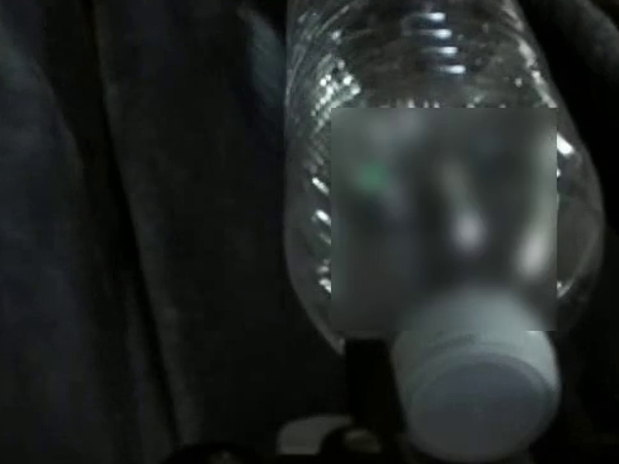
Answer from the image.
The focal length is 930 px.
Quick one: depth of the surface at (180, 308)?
19.7cm
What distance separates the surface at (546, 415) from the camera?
13.8cm
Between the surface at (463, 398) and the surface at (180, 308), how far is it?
7.8cm
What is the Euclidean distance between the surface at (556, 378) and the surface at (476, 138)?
4.8cm
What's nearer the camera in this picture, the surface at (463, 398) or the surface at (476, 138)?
the surface at (463, 398)
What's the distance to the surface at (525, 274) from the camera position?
15.5cm
